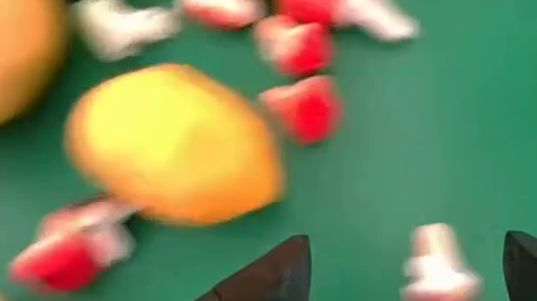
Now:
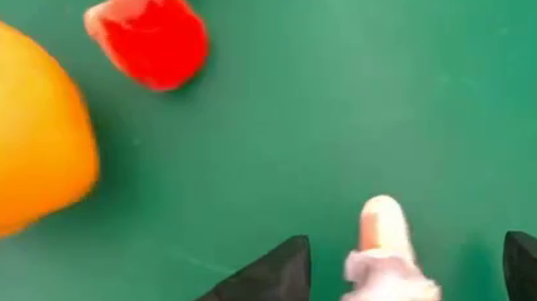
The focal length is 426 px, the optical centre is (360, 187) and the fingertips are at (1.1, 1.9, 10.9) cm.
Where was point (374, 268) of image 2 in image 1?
[427, 268]
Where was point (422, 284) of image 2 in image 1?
[464, 277]
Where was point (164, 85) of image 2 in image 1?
[310, 141]
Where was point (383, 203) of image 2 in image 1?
[438, 226]
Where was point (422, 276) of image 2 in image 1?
[467, 272]
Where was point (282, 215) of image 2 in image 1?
[377, 232]
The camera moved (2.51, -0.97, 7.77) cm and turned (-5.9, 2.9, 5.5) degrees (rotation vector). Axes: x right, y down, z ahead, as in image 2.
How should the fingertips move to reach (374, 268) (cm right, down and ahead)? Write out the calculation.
Same point in image 1: (427, 268)
Lens distortion: small
With the camera's turn undone = (427, 268) rotated by (5.9, -2.9, -5.5) degrees = (410, 217)
Shift in y = 217 - 268 = -51 px
Pixels from centre = 217 - 187 = 30 px
Depth = (focal length * move down - pixels from centre * move ahead) / shift = (426 * (-0.97) - 30 * 7.77) / (-51) = (-413.22 - 233.1) / (-51) = -646.32 / (-51) = 12.7 cm
Right of the camera = (x - centre x) * depth / focal length = (374 - 360) * 12.7 / 426 = 0.4 cm
Down from the camera = (y - centre y) * depth / focal length = (268 - 187) * 12.7 / 426 = 2.4 cm
Offset = (right, down, depth) - fingertips = (0.4, 2.4, 12.7) - (1.1, 1.9, 10.9) = (-0.7, 0.5, 1.8) cm
Would the fingertips close on that exact spot? maybe
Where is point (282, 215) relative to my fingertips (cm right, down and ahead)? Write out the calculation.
Same point in image 1: (377, 232)
Lens distortion: small
With the camera's turn undone = (377, 232) rotated by (5.9, -2.9, -5.5) degrees = (358, 187)
Shift in x = 358 - 282 = 76 px
Pixels from centre = 358 - 360 = -2 px
Depth = (focal length * move right - pixels from centre * move ahead) / shift = (426 * 2.51 - (-2) * 7.77) / 76 = (1069.26 - (-15.54)) / 76 = 1084.8 / 76 = 14.3 cm
Right of the camera = (x - centre x) * depth / focal length = (282 - 360) * 14.3 / 426 = -2.6 cm
Down from the camera = (y - centre y) * depth / focal length = (215 - 187) * 14.3 / 426 = 0.9 cm
Offset = (right, down, depth) - fingertips = (-2.6, 0.9, 14.3) - (1.1, 1.9, 10.9) = (-3.7, -1.0, 3.4) cm
Would the fingertips close on that exact spot? no
